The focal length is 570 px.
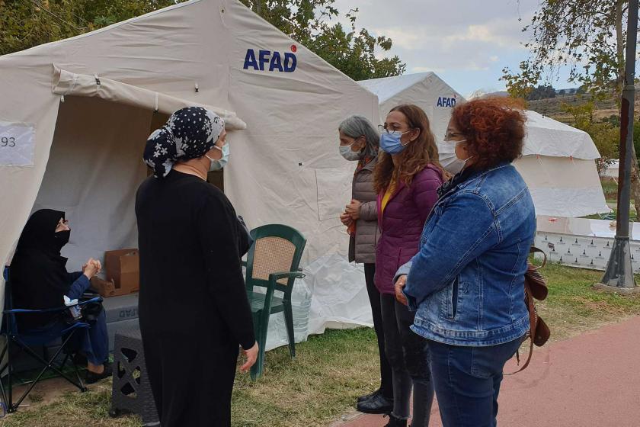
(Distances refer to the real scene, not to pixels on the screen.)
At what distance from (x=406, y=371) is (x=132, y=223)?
4.20m

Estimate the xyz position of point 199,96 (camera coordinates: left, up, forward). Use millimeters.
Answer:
(1068, 1034, 5051)

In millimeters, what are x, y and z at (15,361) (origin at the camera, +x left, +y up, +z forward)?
(2386, -1156, 4477)

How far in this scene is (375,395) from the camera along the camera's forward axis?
4.05 meters

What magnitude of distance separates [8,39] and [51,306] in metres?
6.79

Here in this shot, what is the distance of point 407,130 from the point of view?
10.9 ft

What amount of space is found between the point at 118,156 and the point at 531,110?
14.6m

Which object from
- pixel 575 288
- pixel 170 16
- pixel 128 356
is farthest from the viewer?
pixel 575 288

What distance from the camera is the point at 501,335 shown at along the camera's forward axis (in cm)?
221

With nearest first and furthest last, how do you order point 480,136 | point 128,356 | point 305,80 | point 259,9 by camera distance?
point 480,136 < point 128,356 < point 305,80 < point 259,9

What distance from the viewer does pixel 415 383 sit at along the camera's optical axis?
10.2 feet

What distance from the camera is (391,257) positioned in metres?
3.28

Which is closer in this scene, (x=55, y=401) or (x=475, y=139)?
(x=475, y=139)

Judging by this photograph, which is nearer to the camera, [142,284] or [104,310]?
[142,284]

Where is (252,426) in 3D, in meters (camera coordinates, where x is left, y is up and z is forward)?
(0.45, -1.41, 3.77)

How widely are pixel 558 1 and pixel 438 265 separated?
9247 millimetres

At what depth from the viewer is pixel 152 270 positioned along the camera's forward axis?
2342mm

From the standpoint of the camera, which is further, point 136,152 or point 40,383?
point 136,152

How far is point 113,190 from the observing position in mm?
6320

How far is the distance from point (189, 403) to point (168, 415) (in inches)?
4.0

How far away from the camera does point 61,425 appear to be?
3789mm

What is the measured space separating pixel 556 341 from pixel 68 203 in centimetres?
523

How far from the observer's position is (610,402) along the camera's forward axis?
428 centimetres
